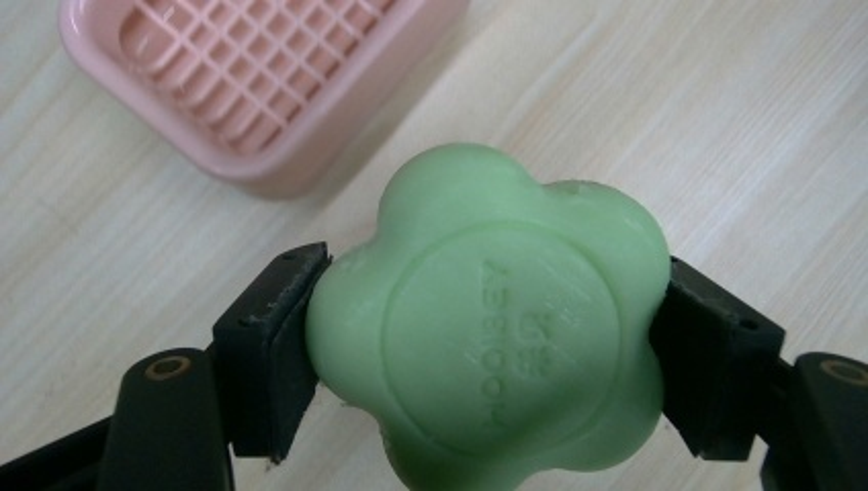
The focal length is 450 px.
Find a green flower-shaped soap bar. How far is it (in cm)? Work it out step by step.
Pixel: (480, 316)
Edges: (310, 317), (652, 317)
Apparent size = 652 − 310 = 342 px
Physical size ≈ 5.9 cm
Distance = focal length × physical size ÷ apparent size = 450 × 5.9 ÷ 342 = 7.8 cm
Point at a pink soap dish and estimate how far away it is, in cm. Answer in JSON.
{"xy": [256, 76], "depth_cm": 15.1}
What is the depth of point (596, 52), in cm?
16.7
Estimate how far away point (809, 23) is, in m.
0.170
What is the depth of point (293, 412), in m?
0.075
